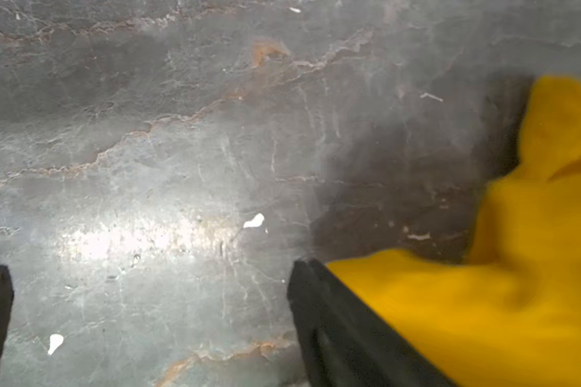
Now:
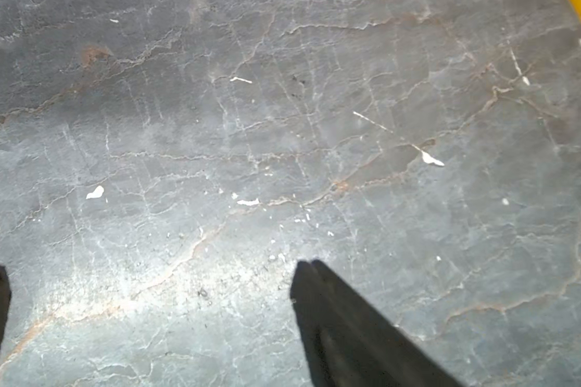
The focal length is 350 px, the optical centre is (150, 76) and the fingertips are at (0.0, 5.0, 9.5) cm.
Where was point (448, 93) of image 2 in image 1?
out of view
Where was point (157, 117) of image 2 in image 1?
[333, 135]
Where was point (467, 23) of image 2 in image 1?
out of view
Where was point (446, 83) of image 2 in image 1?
out of view
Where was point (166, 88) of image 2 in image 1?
[347, 101]
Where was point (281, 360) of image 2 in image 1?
out of view
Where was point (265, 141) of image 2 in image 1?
[447, 169]
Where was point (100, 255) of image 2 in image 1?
[253, 291]
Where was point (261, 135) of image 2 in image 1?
[443, 163]
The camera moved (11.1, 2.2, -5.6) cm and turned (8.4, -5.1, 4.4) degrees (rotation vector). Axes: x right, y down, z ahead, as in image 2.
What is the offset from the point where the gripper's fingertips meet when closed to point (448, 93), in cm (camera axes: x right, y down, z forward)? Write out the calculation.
Match in image 1: out of view, so can't triangulate
Estimated depth ≈ 23.2 cm
Right of the camera = (x - centre x) × depth / focal length = (448 - 150) × 23.2 / 350 = 19.8 cm
Down from the camera = (y - centre y) × depth / focal length = (93 - 76) × 23.2 / 350 = 1.1 cm
Offset = (right, down, depth) - fingertips = (19.8, 1.1, 23.2) - (0.0, 5.0, 9.5) = (19.8, -3.9, 13.7) cm
Between the fingers? no
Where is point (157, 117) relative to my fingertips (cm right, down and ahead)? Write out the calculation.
Match in image 1: (333, 135)
Lens distortion: small
Corrected for the turn = (333, 135) rotated by (-8.4, 5.1, -4.4) degrees = (389, 177)
Parallax in x = 389 - 157 = 232 px
Pixels from centre = 389 - 150 = 239 px
Depth = (focal length × move right - pixels from centre × move ahead) / parallax = (350 × 11.1 - 239 × (-5.6)) / 232 = (3885 - (-1338.4)) / 232 = 5223.4 / 232 = 22.5 cm
Right of the camera ≈ 0.4 cm
Down from the camera ≈ 2.4 cm
Offset = (right, down, depth) - fingertips = (0.4, 2.4, 22.5) - (0.0, 5.0, 9.5) = (0.4, -2.6, 13.0) cm
Between the fingers? no
